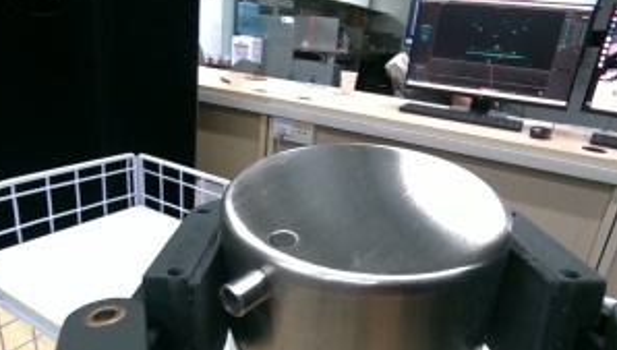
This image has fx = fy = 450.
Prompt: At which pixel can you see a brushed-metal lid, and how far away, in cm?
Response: <363, 264>, 6.5 cm

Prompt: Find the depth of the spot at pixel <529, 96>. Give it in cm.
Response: About 167.8 cm.

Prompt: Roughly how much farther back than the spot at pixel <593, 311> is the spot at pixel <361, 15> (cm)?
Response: About 552.3 cm.

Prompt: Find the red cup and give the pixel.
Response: Not found.

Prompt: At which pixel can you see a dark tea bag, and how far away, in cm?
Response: Can't see any dark tea bag.

